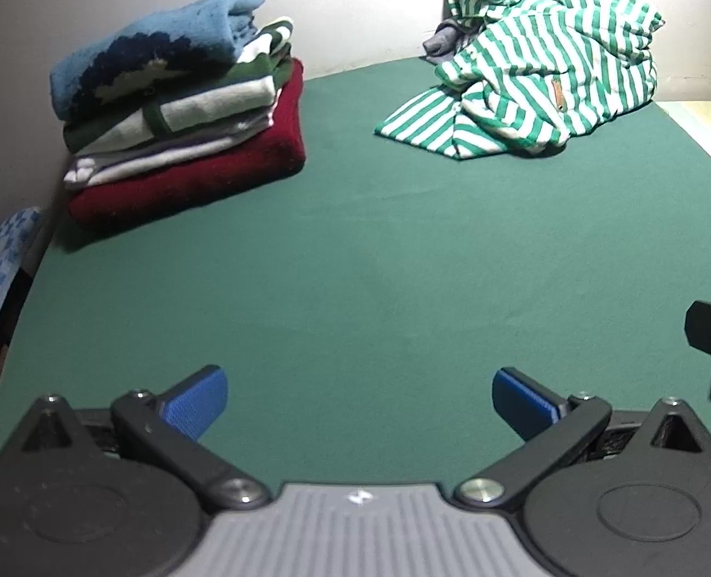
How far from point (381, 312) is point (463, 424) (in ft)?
0.303

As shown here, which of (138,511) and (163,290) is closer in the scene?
(138,511)

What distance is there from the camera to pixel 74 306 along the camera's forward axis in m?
0.333

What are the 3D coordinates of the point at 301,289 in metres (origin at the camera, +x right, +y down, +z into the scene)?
(-0.039, 0.001, 0.295)

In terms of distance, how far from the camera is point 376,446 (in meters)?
0.217

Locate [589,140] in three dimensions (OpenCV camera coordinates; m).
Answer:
(0.231, -0.144, 0.339)

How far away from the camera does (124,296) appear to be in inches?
12.84

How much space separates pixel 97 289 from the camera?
13.35 inches

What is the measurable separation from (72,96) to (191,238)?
186 mm

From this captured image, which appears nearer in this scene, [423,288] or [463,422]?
[463,422]

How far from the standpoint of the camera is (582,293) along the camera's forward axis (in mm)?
246

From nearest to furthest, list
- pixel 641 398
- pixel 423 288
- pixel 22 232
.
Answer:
1. pixel 641 398
2. pixel 423 288
3. pixel 22 232

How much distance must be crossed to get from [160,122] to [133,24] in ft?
0.326

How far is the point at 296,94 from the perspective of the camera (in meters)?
0.411

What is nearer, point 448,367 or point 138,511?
point 138,511

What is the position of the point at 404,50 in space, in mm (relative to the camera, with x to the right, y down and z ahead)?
(68, -330, 503)

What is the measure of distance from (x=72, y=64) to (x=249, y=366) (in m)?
0.321

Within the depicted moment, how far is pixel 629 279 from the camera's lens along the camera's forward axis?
0.801 ft

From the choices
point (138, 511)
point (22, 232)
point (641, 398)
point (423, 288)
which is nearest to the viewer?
point (138, 511)

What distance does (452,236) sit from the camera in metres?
0.298

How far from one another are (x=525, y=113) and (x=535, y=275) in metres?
0.174

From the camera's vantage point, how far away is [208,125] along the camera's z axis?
1.112 ft

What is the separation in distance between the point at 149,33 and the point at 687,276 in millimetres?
470
